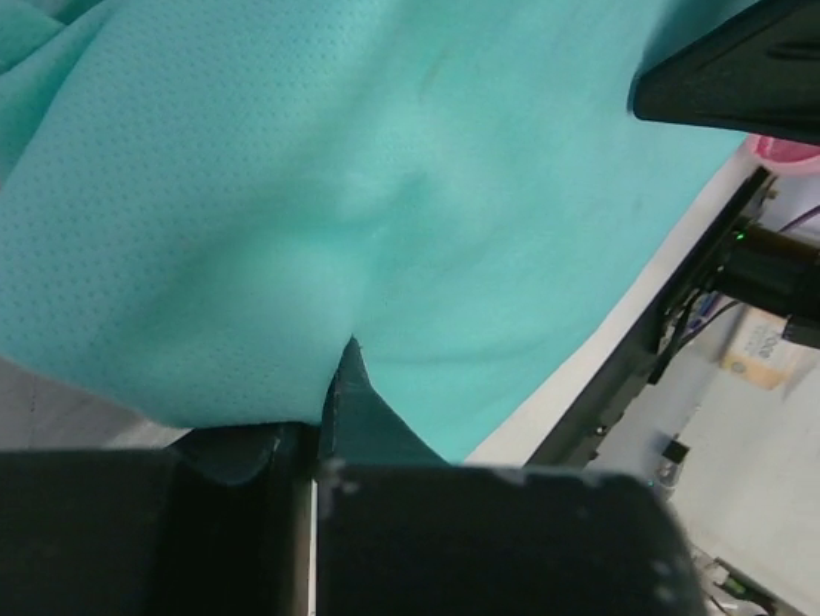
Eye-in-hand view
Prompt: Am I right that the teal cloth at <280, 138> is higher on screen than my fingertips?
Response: Yes.

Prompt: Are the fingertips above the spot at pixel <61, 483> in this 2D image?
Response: Yes.

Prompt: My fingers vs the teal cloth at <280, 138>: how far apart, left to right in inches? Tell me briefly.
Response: Should be 0.2 inches left.

